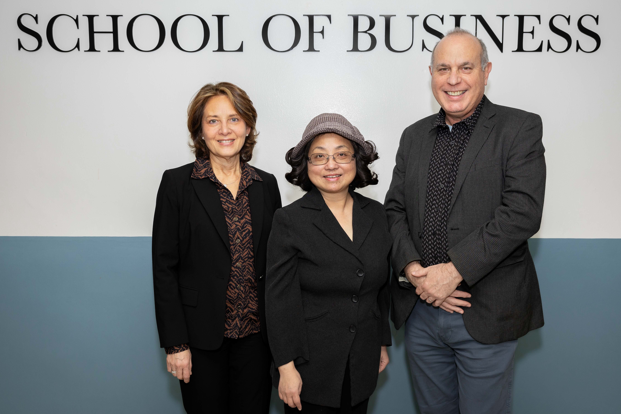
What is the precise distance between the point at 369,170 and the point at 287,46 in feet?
3.82

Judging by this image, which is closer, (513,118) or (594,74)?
(513,118)

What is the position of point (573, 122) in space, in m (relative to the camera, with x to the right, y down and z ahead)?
(1.54, -0.50, 2.58)

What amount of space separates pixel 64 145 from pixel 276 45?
1.39 metres

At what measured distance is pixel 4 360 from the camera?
2.70 m

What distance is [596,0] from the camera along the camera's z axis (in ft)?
8.28

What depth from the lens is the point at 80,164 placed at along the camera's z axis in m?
2.61

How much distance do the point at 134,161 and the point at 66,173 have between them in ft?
1.36

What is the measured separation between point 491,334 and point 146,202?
2008 mm

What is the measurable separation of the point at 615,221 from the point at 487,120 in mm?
1498

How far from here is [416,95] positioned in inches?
102

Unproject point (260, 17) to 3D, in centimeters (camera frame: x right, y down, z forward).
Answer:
(-29, -109, 254)

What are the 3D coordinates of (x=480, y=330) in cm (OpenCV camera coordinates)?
(66, 48, 170)

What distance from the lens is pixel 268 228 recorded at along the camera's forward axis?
75.4 inches

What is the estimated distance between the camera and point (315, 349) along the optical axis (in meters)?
1.63

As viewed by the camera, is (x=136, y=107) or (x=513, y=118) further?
(x=136, y=107)

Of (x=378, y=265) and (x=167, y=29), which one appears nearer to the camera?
(x=378, y=265)

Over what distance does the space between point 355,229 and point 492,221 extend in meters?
0.51

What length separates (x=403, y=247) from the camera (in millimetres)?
1788

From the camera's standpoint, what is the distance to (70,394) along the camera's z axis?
8.95ft

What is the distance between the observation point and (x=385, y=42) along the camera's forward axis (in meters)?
2.55
